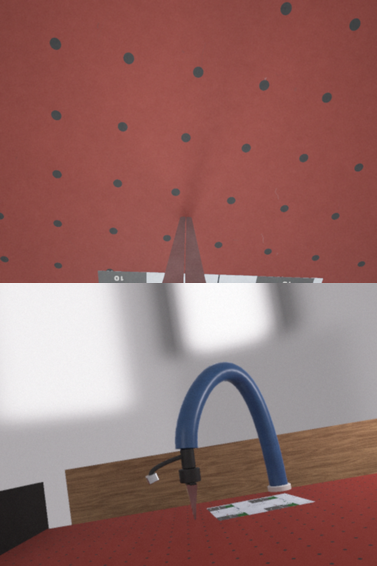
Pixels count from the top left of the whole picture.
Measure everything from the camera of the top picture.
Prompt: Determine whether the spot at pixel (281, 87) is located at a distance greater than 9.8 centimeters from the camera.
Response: yes

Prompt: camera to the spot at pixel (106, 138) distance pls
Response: 13.8 centimeters

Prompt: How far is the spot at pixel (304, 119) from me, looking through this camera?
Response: 13.7 centimeters

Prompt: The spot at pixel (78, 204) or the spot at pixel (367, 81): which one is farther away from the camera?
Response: the spot at pixel (78, 204)

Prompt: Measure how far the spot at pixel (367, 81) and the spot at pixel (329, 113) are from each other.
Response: 3.0 centimeters

